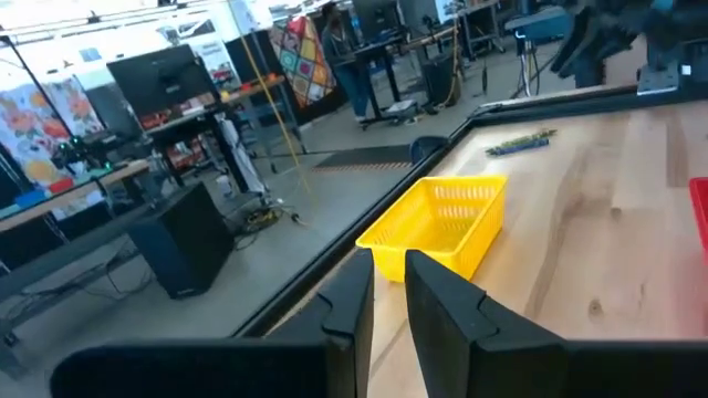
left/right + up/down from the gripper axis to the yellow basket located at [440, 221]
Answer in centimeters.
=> right by 9.5 cm; down by 12.3 cm
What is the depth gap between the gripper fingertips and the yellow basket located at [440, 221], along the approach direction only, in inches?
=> roughly 12.8 in
